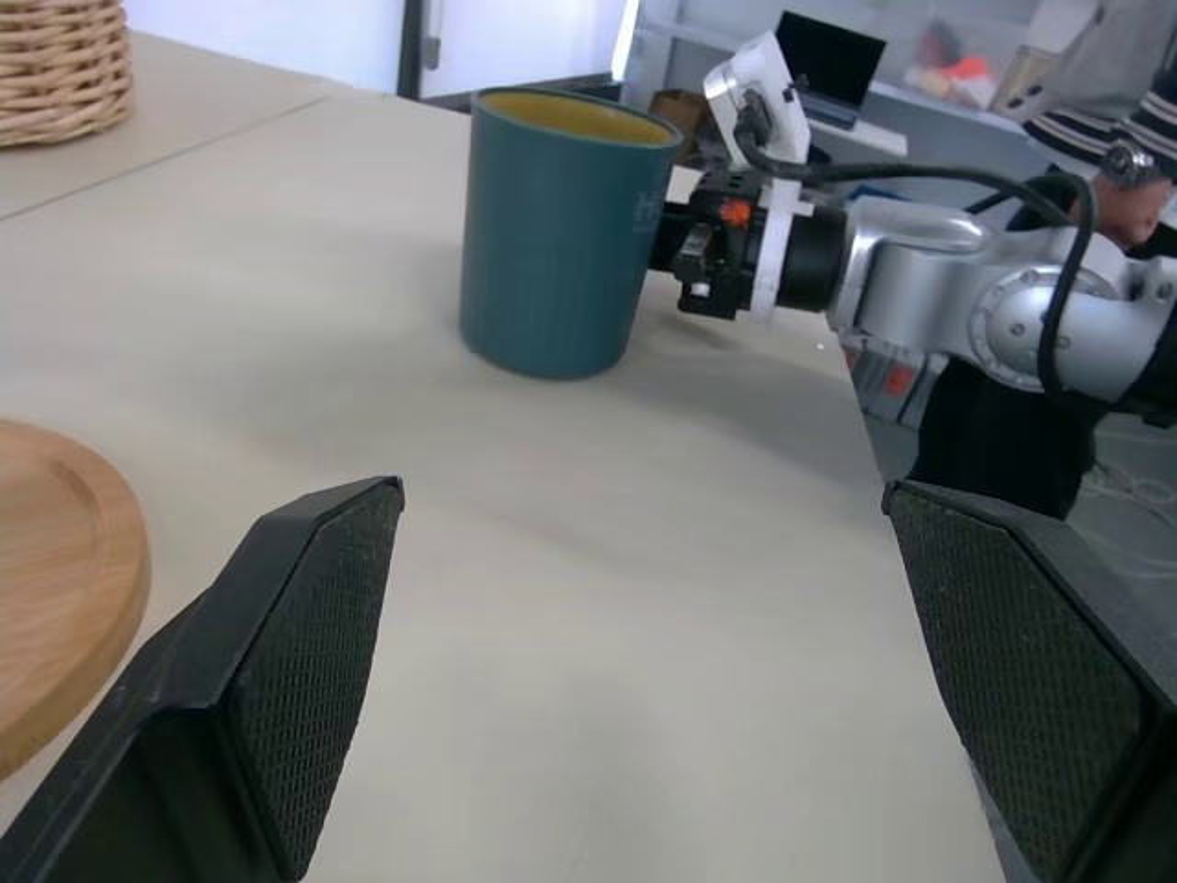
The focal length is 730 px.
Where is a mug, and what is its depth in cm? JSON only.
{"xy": [550, 230], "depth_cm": 27.7}
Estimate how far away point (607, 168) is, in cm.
26.4
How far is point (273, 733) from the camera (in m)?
0.063
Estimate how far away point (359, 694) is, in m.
0.085
